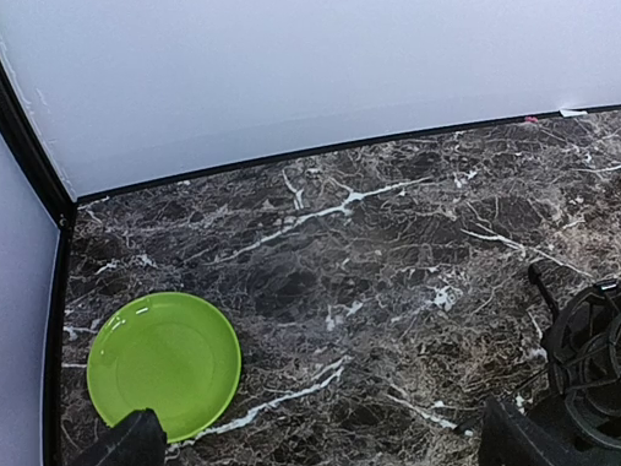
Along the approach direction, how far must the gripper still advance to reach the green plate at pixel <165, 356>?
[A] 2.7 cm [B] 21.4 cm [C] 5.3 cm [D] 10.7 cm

B

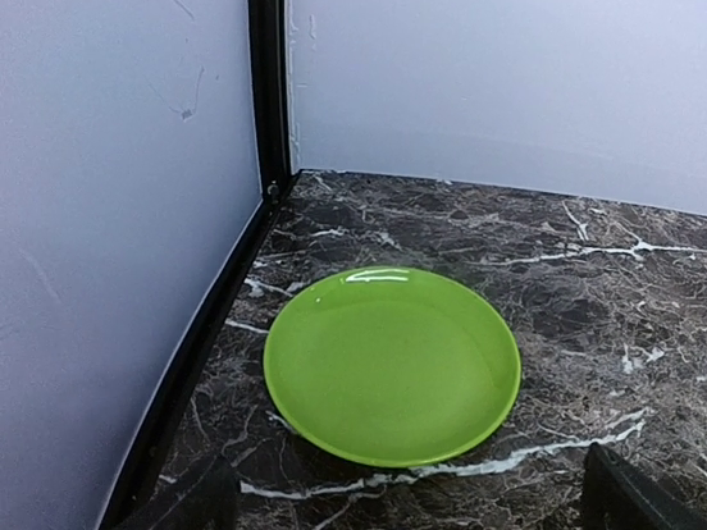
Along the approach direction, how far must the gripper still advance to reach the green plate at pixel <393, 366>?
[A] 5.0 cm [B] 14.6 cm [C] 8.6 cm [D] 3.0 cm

B

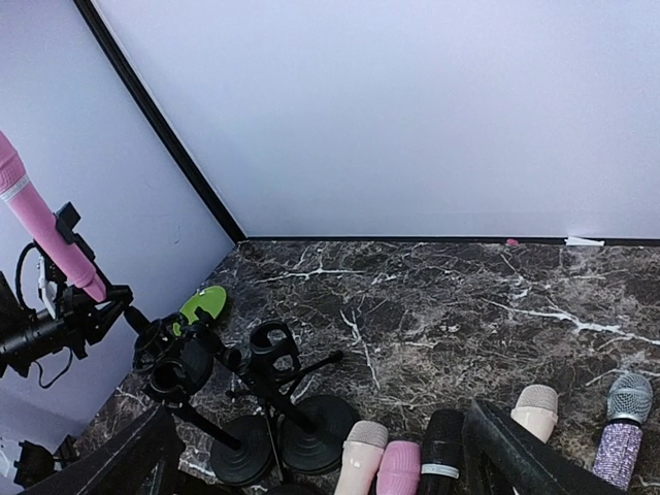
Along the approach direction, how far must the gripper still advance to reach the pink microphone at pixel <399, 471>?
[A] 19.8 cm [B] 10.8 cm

B

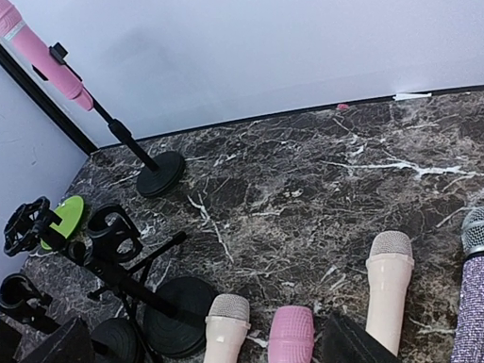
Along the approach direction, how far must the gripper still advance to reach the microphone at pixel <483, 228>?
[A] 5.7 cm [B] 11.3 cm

B

